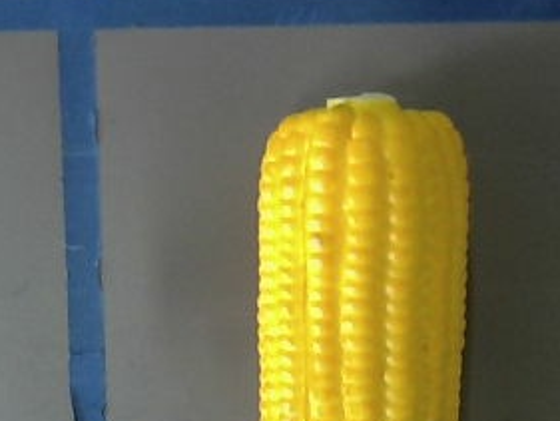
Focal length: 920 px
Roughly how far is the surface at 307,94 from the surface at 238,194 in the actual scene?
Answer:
3.2 centimetres.
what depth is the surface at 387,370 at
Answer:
20.5 centimetres.
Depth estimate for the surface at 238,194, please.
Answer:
24.6 centimetres.
